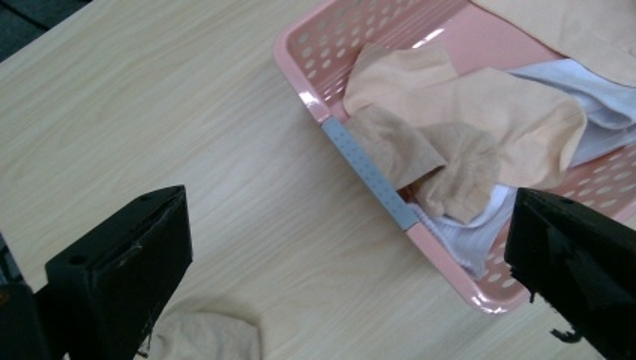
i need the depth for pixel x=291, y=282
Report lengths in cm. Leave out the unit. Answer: 26.3
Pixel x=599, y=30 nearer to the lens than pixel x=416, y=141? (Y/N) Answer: N.
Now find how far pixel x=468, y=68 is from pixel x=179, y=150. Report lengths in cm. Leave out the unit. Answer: 26.2
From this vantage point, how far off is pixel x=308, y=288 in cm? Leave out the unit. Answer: 26.1
